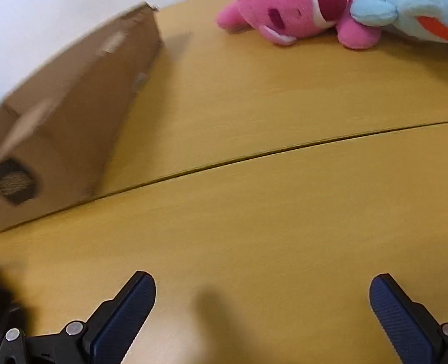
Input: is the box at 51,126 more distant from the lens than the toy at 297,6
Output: No
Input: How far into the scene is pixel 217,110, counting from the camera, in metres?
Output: 0.227 m
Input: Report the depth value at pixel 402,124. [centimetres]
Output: 16.4 cm
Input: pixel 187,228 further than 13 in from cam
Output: No
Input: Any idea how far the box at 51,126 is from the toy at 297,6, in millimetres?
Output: 261 mm
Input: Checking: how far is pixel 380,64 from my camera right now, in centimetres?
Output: 21.7 cm
